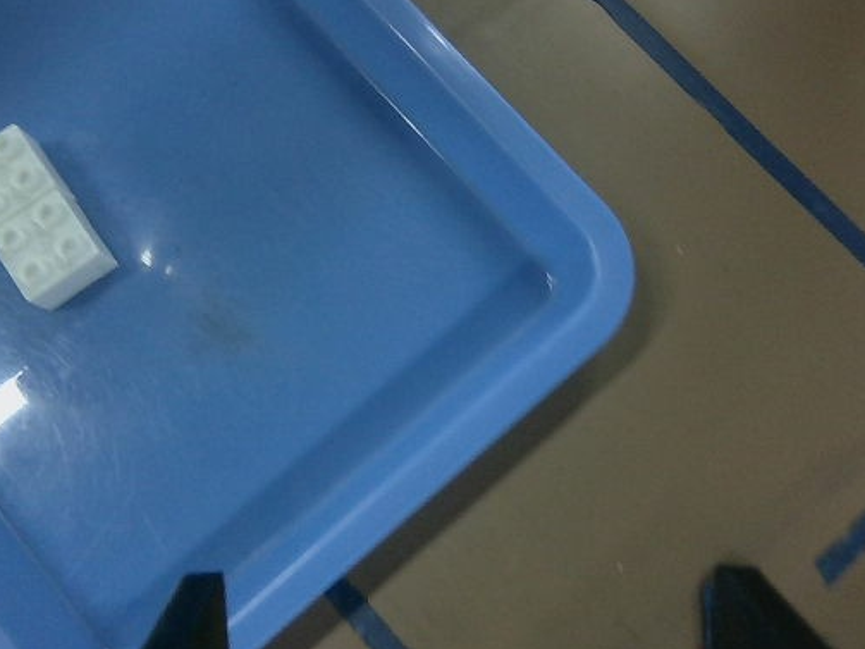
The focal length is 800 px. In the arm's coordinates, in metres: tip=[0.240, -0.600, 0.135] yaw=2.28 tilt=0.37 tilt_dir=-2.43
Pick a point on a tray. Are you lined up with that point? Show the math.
Tray: pixel (365, 265)
Spot straight below the gripper: (441, 551)
Offset right in the picture ≈ -0.027 m
Offset up in the picture ≈ 0.108 m
Picture right, in the arm's axes = (cos(yaw), sin(yaw)) = (cos(2.28), sin(2.28)) = (-0.651, 0.759)
Picture up, in the arm's axes = (-sin(yaw), cos(yaw)) = (-0.759, -0.651)
Move = offset right · picture right + offset up · picture up = -0.027 · (-0.651, 0.759) + 0.108 · (-0.759, -0.651) = (-0.064, -0.091) m
Goal = tip + move = (0.240, -0.600) + (-0.064, -0.091) = (0.176, -0.691) m
Distance to move = √((-0.064)² + (-0.091)²) = 0.111 m
Lined up (within 0.02 m)? 0.111 ≥ 0.02, so no
